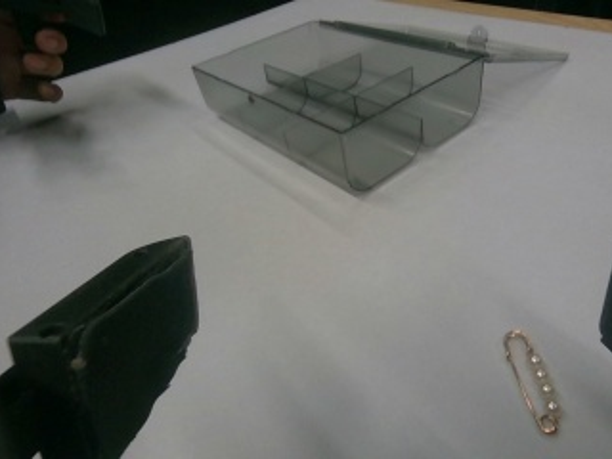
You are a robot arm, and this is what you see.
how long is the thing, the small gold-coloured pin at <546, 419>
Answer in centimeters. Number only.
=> 3.9
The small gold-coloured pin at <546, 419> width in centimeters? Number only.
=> 1.2
